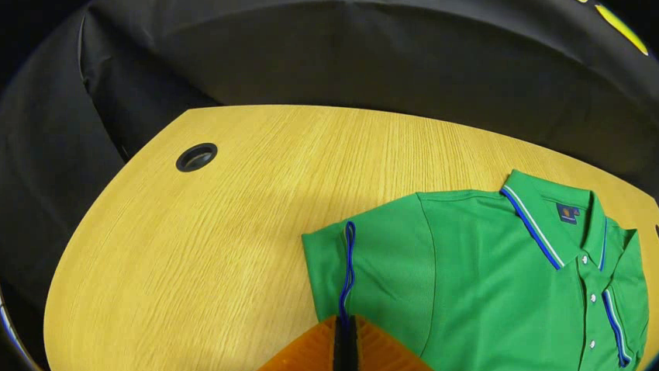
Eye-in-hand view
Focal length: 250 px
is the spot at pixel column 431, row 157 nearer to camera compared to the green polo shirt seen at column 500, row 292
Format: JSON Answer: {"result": false}
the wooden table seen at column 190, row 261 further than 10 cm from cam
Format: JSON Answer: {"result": true}
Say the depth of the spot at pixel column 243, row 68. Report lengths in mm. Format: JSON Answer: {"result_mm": 315}
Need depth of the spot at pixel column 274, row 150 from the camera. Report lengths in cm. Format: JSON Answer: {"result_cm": 26.4}
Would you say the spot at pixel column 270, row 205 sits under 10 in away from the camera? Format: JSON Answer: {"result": true}
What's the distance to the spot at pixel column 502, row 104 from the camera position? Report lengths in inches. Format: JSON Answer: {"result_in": 10.2}
